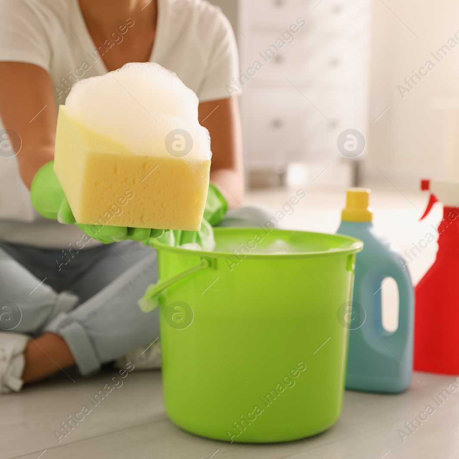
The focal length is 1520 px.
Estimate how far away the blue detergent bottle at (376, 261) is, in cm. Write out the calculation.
Endpoints: (367, 189), (379, 392)
Real size ≈ 28.1 cm
Size in pixels = √((379 - 367)² + (392 - 189)²) = 203 px
Distance = focal length · real size / size in pixels = 1520 · 28.1 / 203 = 210.4 cm
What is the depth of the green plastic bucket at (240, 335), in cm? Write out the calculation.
Endpoints: (145, 296), (351, 296)
Real size ≈ 25.9 cm
Size in pixels = 351 - 145 = 206 px
Distance = focal length · real size / size in pixels = 1520 · 25.9 / 206 = 191.1 cm
